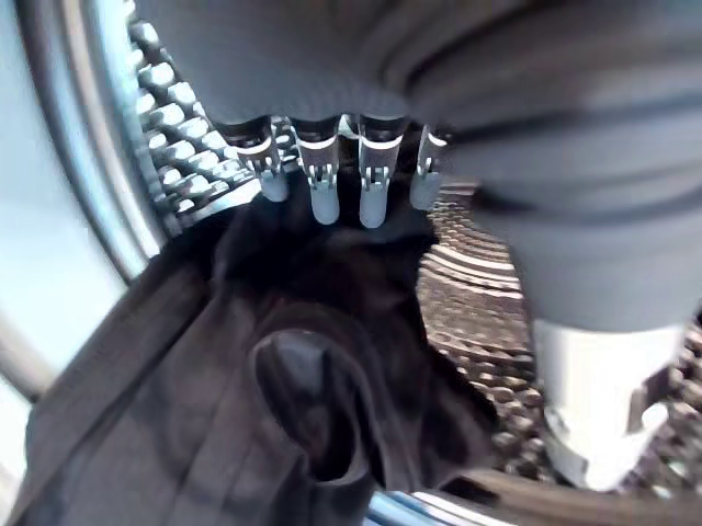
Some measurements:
(1) So which is further, point column 565, row 435 or point column 498, row 224? Tell me briefly.
Solution: point column 565, row 435
(2) Give me the depth of point column 192, row 29. Give it in cm. Roughly is fine. Tell me briefly.
Solution: The depth is 5 cm.
(3) What depth would a depth sensor at the camera report for point column 528, row 56? Give it in cm. Roughly is fine. Tell me briefly.
Solution: Point column 528, row 56 sits about 4 cm away.
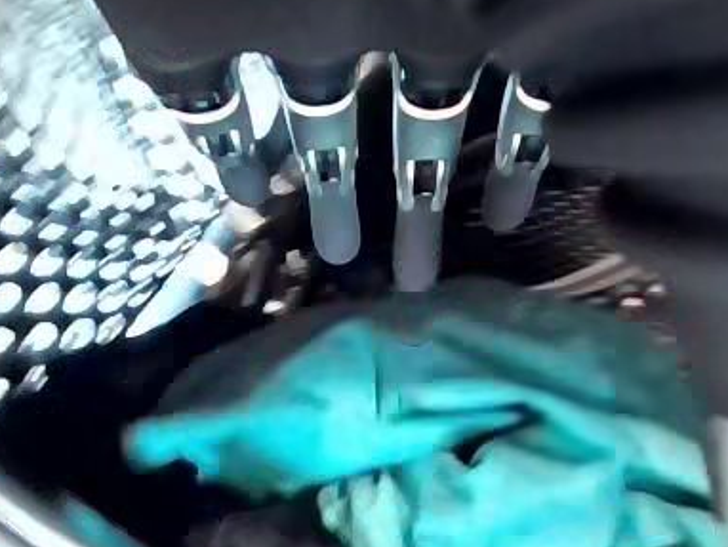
(4) So which is further, point column 290, row 50 or point column 542, row 31? Tell me briefly.
Solution: point column 290, row 50
(5) Give me the depth of point column 176, row 23. Give it in cm. Roughly is fine. Tell me briefly.
Solution: The depth is 9 cm.
(6) What depth would a depth sensor at the camera report for point column 727, row 206? Give it in cm. Roughly is fine. Tell me briefly.
Solution: Point column 727, row 206 sits about 5 cm away.
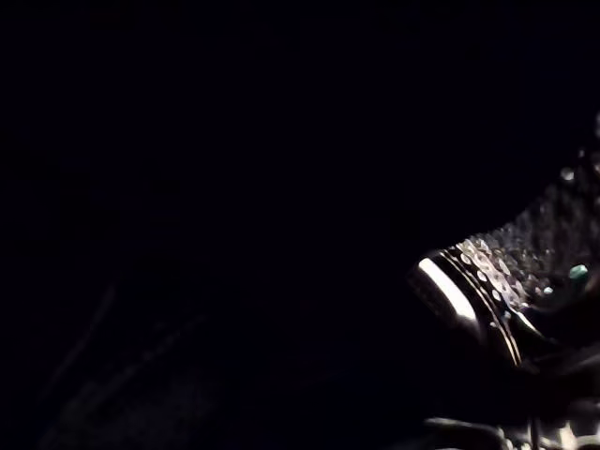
(7) So which is further, point column 59, row 369 or point column 158, row 346? Tell me briefly.
Solution: point column 158, row 346
(8) Give me the depth of point column 108, row 437. Give it in cm. Roughly is fine. Tell me briefly.
Solution: The depth is 11 cm.
(9) What depth would a depth sensor at the camera report for point column 154, row 426? Give it in cm. Roughly is fine. Tell me briefly.
Solution: Point column 154, row 426 sits about 11 cm away.
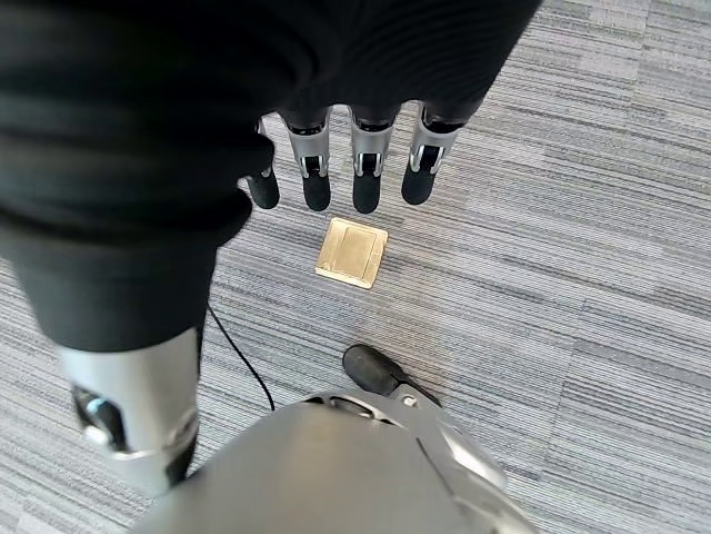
(10) So which is further, point column 427, row 41 or point column 302, row 227? Tell me briefly.
Solution: point column 302, row 227
(11) Give me the depth of point column 462, row 349. Give it in cm. Roughly is fine. Tell me briefly.
Solution: The depth is 55 cm.
(12) What depth would a depth sensor at the camera report for point column 277, row 128? Give it in cm. Roughly is fine. Tell me briefly.
Solution: Point column 277, row 128 sits about 62 cm away.
